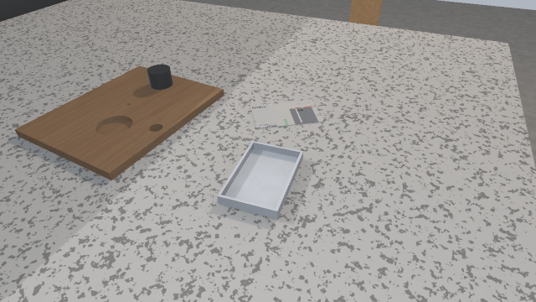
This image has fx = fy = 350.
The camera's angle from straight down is 52 deg.
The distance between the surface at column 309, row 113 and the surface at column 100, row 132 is 0.26 m.
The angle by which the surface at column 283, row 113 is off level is 0 deg.
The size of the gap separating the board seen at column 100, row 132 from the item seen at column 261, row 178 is 0.10 m.
